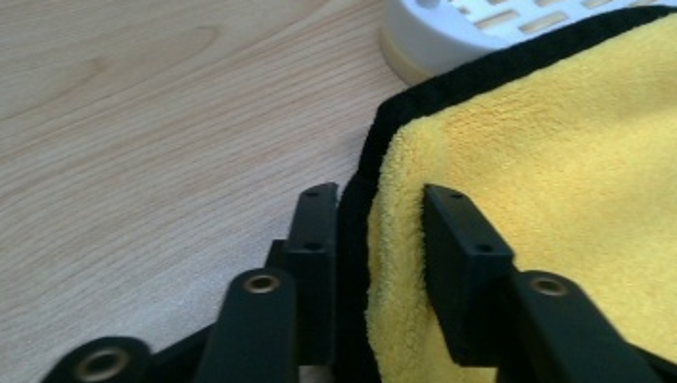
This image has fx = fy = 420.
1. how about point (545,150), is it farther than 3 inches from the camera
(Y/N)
Y.
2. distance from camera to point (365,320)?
3.2 inches.
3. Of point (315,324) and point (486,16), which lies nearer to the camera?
Point (315,324).
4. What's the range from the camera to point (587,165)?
4.3 inches.
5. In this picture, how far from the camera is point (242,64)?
5.9 inches.
